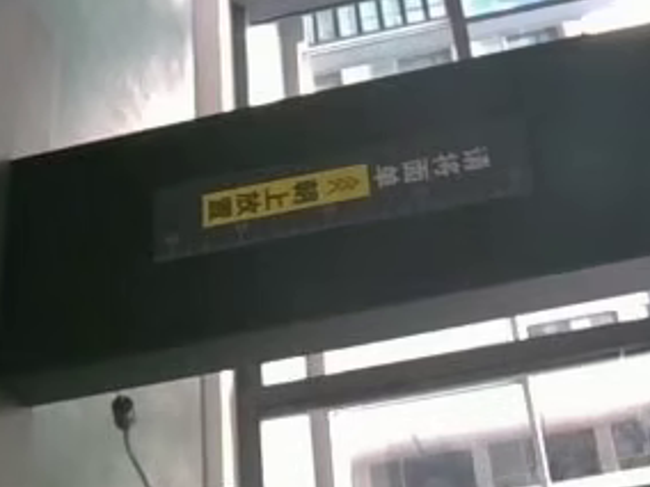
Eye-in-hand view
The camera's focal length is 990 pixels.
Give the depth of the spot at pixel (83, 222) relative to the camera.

Close to 556 millimeters.

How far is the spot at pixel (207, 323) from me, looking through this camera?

Its depth is about 505 millimeters.

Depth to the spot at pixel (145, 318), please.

Looks like 515 millimeters.

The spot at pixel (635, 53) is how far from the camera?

The camera is 517 millimeters from the spot at pixel (635, 53).

